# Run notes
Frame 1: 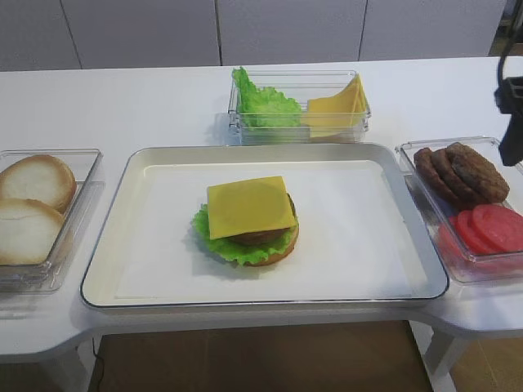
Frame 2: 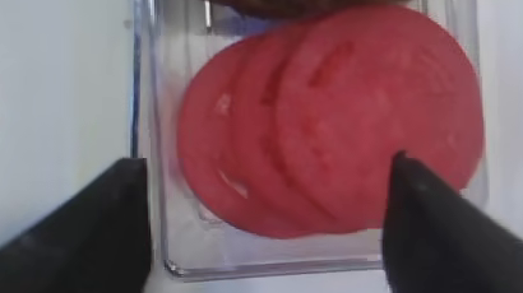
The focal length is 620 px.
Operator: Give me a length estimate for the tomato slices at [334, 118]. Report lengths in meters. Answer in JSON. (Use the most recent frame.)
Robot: {"result_m": 0.118}
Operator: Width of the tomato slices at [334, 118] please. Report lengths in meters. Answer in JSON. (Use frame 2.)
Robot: {"result_m": 0.082}
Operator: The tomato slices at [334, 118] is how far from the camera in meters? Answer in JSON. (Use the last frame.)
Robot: {"result_m": 0.232}
